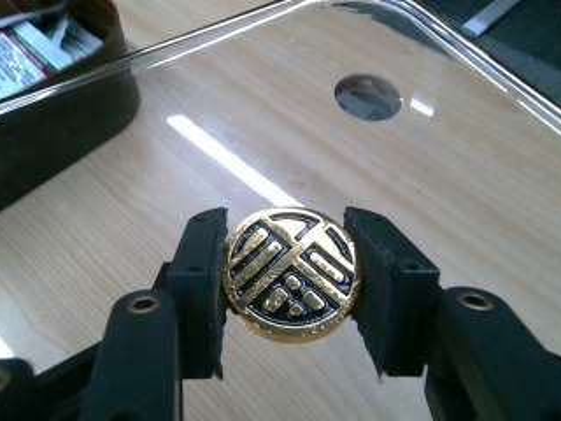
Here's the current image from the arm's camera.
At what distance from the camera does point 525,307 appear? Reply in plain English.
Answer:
8.5 inches or so.
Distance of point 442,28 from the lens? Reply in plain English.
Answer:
Its depth is about 13.4 inches.
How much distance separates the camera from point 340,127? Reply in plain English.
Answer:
Point 340,127 sits about 10.7 inches away.
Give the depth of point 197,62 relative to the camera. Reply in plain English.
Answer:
That's 11.6 inches.
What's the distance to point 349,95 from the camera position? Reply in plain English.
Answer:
The camera is 11.5 inches from point 349,95.
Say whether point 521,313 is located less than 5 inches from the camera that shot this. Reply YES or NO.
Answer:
NO
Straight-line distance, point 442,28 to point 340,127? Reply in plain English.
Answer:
Around 6.1 inches, point to point.
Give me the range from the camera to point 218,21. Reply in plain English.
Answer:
12.7 inches, roughly.
